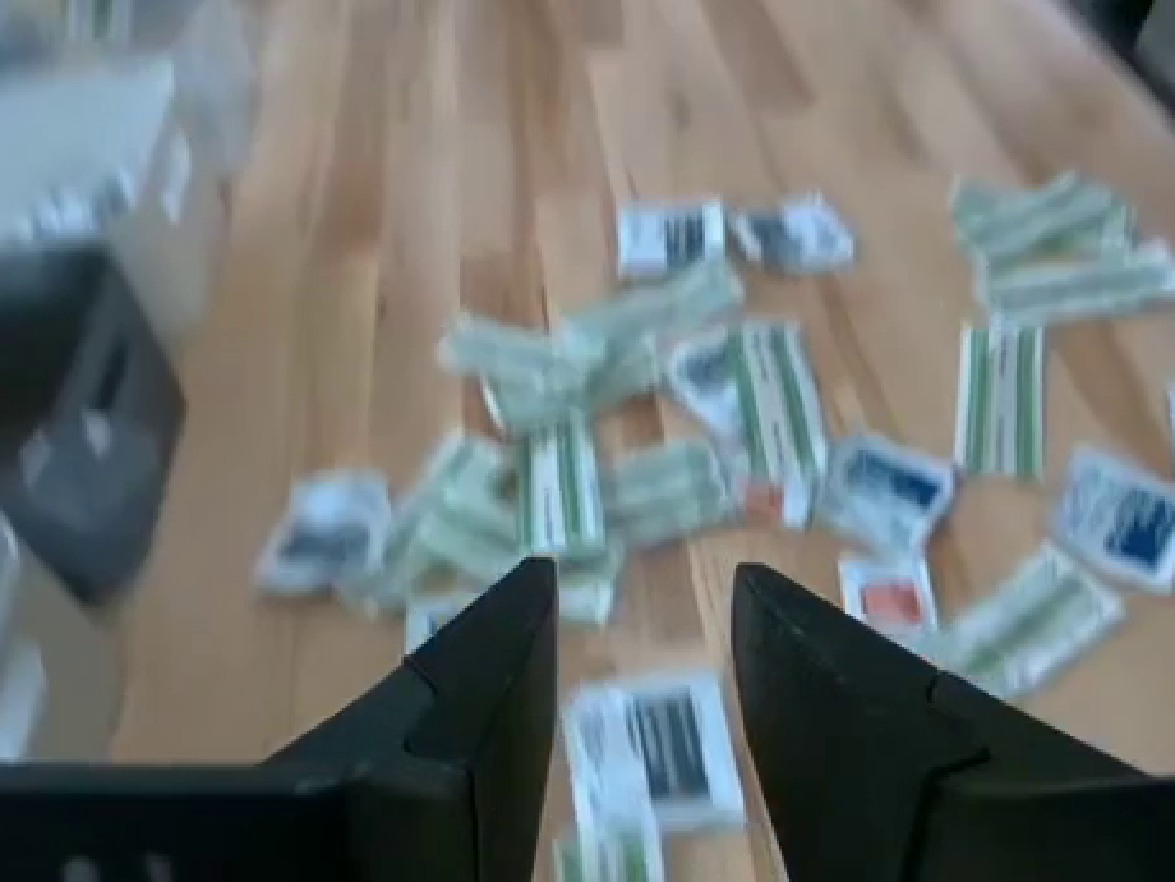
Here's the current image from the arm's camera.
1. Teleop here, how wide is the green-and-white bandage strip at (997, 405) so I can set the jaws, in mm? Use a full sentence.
The green-and-white bandage strip at (997, 405) is roughly 35 mm across.
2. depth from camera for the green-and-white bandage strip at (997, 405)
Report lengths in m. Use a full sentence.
In camera coordinates, the green-and-white bandage strip at (997, 405) has a depth of 0.353 m.
